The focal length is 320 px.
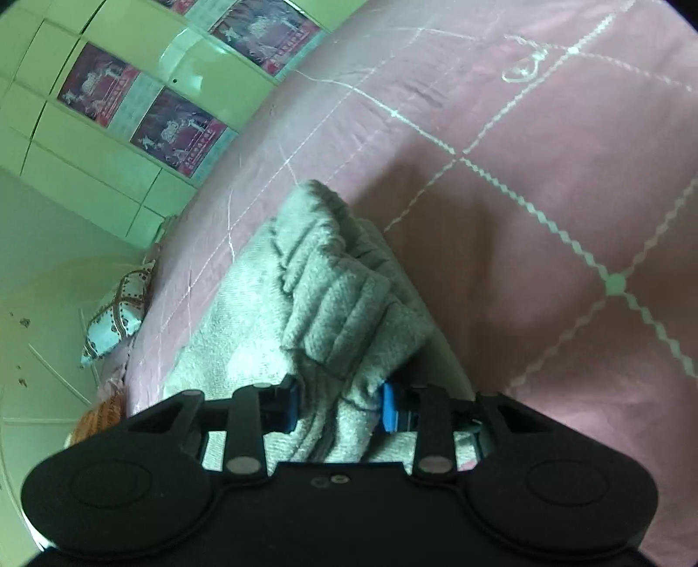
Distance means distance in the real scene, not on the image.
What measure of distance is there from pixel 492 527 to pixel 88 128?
6.867 ft

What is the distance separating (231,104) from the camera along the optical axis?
1.416m

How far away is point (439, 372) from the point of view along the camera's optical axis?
12.6cm

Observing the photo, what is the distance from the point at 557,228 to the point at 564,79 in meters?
0.130

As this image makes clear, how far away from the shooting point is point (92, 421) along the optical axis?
60.6 cm

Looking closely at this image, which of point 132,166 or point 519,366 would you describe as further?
point 132,166

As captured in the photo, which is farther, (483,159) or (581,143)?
(483,159)

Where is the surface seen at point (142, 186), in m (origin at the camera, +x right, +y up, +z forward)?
(-1.164, 0.655, 1.545)

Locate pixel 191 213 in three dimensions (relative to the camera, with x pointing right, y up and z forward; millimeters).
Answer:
(-507, 286, 977)

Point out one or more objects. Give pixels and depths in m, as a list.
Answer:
- pants [331, 305]: 0.130 m

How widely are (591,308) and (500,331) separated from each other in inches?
1.68

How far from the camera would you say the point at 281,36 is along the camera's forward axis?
1.231m

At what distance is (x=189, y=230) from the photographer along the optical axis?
82.7 cm

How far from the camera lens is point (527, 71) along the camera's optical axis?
0.571 feet

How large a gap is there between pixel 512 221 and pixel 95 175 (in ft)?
6.843

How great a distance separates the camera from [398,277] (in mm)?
160

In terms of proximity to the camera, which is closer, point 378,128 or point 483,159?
point 483,159

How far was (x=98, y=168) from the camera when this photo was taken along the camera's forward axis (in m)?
1.370
